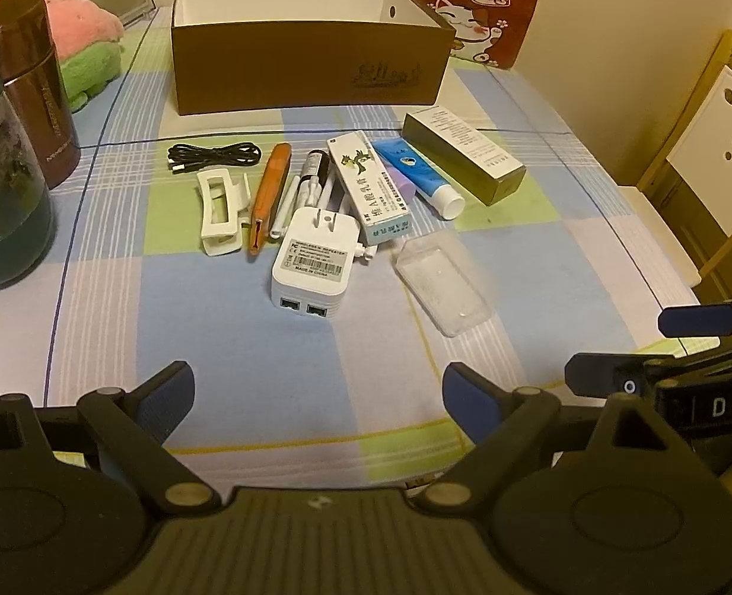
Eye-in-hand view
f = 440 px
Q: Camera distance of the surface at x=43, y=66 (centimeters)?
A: about 28 cm
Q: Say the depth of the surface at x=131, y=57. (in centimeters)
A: about 53 cm
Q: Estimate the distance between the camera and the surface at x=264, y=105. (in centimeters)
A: about 49 cm
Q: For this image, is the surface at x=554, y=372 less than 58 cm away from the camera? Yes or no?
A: yes
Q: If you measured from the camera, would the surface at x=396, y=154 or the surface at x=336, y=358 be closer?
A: the surface at x=336, y=358
